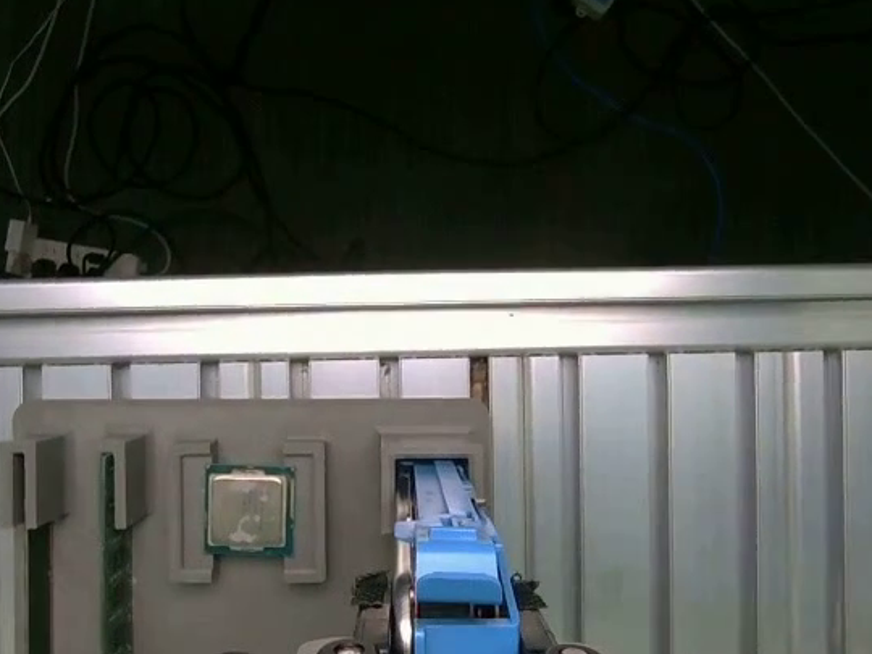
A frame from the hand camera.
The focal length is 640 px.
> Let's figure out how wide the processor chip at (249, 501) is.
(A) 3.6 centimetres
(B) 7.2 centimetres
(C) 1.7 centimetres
A
